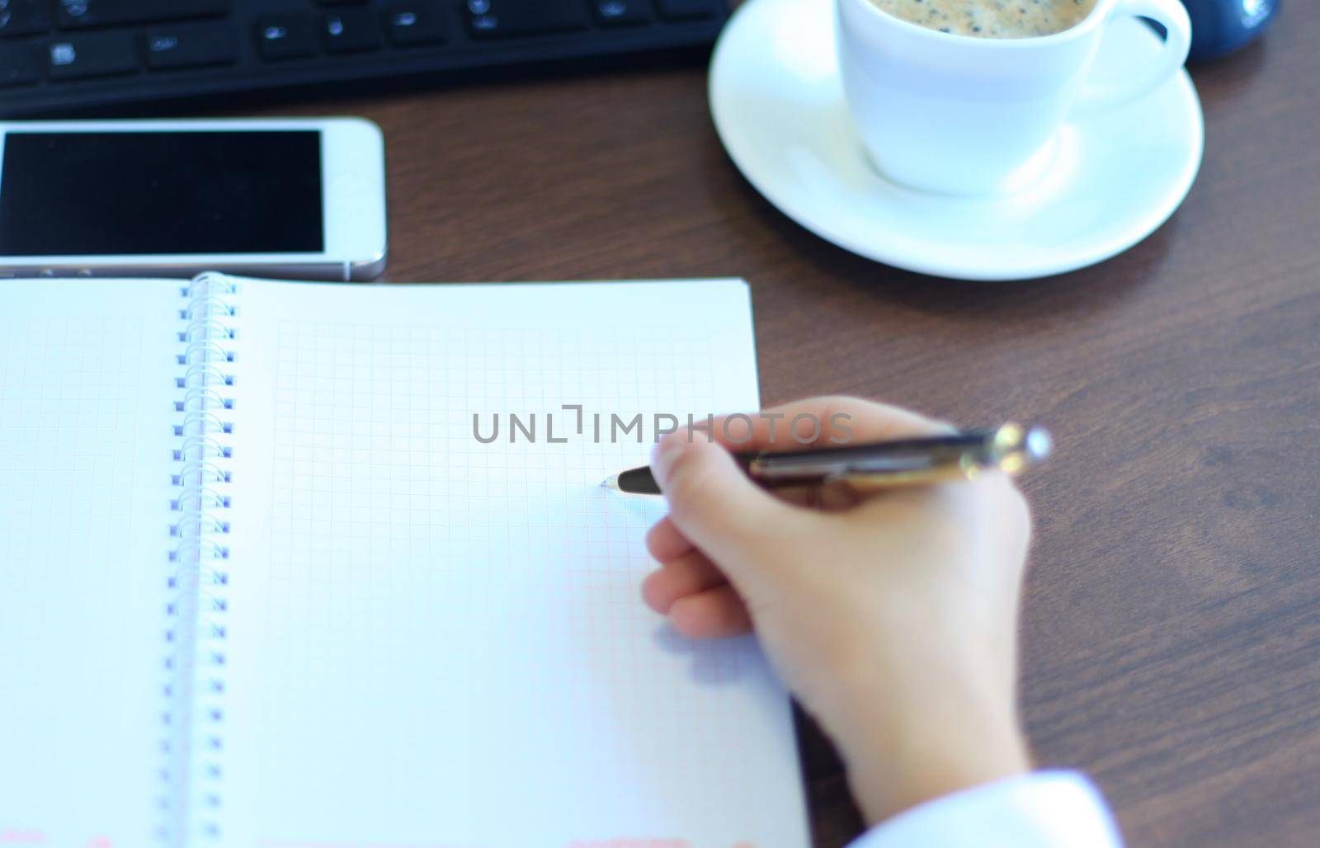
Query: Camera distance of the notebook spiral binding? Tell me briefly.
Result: 0.446 m from the camera.
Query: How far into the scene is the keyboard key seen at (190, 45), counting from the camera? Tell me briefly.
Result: The keyboard key seen at (190, 45) sits about 0.546 m away.
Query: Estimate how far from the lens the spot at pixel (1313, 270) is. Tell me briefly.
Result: It's 0.536 m away.
